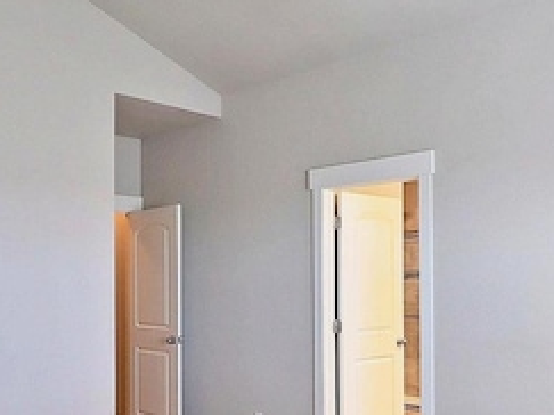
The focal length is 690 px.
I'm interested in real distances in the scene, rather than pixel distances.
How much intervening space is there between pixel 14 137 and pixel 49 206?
0.45 meters

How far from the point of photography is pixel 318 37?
180 inches

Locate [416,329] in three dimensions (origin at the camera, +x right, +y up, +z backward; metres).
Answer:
(1.38, -1.23, -6.78)

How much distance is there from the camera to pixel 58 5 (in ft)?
15.3

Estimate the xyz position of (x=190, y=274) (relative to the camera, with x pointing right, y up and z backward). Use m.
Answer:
(-0.72, -0.57, -5.65)

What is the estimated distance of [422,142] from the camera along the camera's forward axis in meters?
4.26

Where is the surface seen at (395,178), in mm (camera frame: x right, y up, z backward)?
(724, 149, -4362)

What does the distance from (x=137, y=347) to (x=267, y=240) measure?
1.73m

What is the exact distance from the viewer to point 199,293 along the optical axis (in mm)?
5564

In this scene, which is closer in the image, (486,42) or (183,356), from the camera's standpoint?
(486,42)

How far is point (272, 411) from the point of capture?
4891mm

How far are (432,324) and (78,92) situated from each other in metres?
2.72

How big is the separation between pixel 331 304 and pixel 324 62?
1.61 metres

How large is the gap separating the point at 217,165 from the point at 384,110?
1580 mm

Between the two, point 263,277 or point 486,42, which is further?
point 263,277

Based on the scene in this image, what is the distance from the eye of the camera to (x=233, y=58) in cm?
500

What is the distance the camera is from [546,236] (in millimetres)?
3672

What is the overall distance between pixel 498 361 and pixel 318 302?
1.34 metres

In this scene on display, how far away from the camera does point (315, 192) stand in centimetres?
479

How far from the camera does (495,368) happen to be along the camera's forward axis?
376cm

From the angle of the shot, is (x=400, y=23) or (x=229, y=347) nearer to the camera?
(x=400, y=23)
